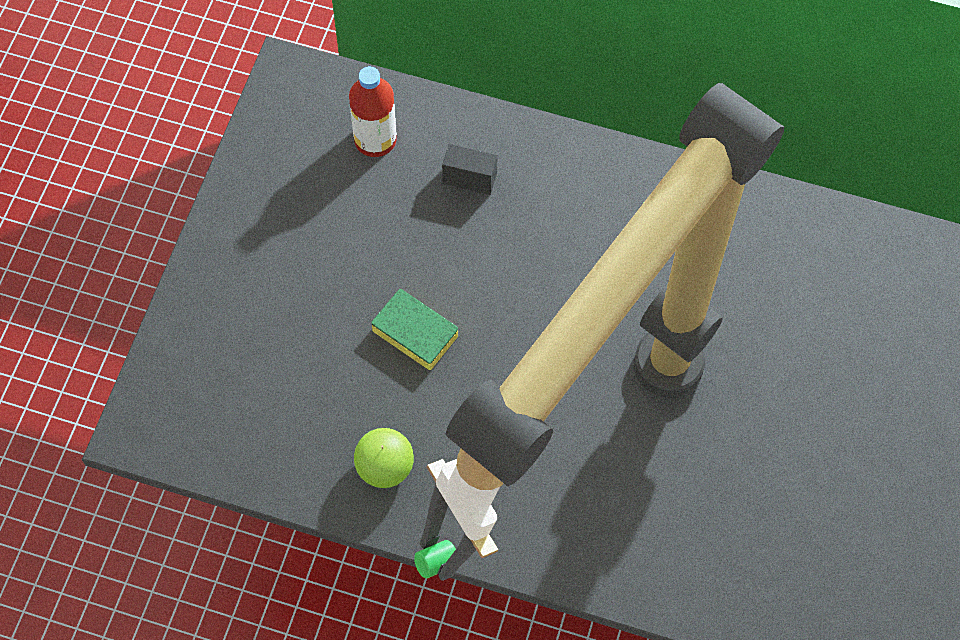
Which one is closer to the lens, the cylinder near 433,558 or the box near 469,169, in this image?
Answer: the cylinder
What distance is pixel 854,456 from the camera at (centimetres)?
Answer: 235 cm
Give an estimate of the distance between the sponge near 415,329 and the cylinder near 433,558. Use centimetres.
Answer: 53 cm
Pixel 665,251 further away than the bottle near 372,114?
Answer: nope
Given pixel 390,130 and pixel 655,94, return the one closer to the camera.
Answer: pixel 390,130
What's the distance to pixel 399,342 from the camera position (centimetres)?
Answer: 239 cm
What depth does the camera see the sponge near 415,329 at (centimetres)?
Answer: 240 cm
